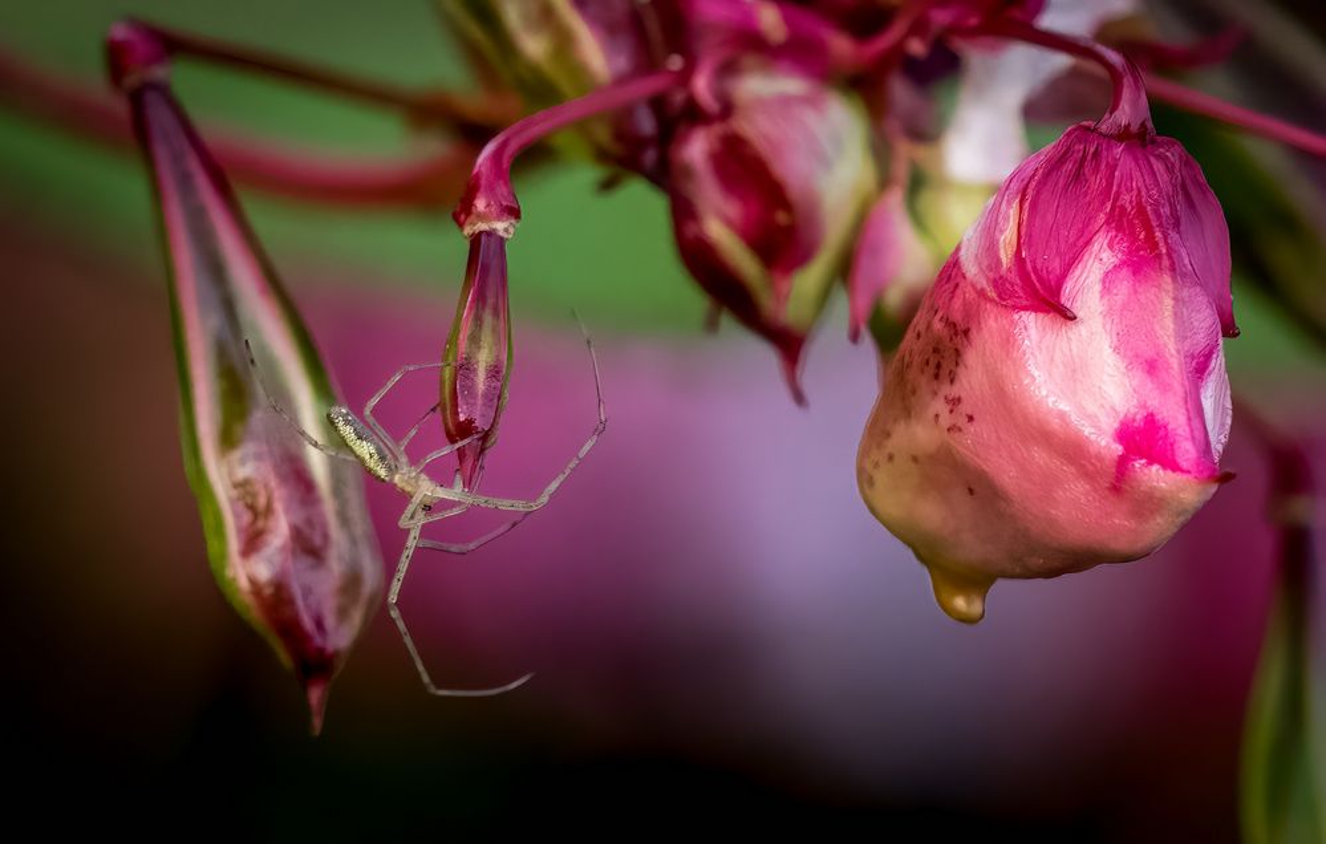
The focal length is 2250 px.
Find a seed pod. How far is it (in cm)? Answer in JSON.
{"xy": [235, 417], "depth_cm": 7.4}
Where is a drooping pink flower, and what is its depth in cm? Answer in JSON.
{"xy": [1061, 373], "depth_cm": 6.6}
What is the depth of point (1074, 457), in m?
0.066
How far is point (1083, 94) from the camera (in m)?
0.087
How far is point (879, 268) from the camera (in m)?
0.077
